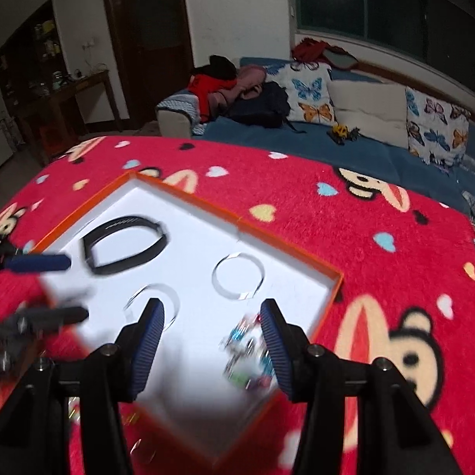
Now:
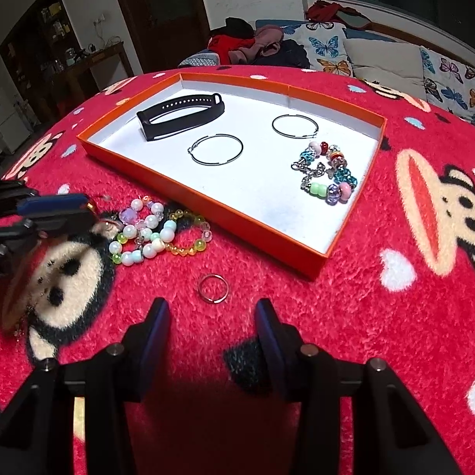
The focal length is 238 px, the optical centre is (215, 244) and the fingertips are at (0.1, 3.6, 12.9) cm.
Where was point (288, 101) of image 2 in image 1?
[237, 233]
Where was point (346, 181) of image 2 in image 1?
[268, 372]
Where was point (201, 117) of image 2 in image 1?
[142, 257]
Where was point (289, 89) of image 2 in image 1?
[239, 222]
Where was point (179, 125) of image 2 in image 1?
[120, 265]
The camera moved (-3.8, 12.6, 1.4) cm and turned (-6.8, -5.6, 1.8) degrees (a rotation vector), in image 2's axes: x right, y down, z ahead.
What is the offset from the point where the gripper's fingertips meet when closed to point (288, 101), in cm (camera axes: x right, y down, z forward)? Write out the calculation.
Same point in image 1: (237, 233)
Lens distortion: too large to triangulate
Estimated depth ≈ 23.5 cm
Right of the camera ≈ 8.6 cm
Down from the camera ≈ -16.9 cm
Offset = (right, down, depth) - fingertips = (8.6, -16.9, 23.5) - (0.1, 3.6, 12.9) = (8.5, -20.5, 10.6) cm
Between the fingers? no
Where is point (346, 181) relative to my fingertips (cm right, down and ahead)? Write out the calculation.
Same point in image 1: (268, 372)
Lens distortion: too large to triangulate
Estimated depth ≈ 15.7 cm
Right of the camera ≈ 10.0 cm
Down from the camera ≈ -4.8 cm
Offset = (right, down, depth) - fingertips = (10.0, -4.8, 15.7) - (0.1, 3.6, 12.9) = (9.9, -8.4, 2.8) cm
Between the fingers? no
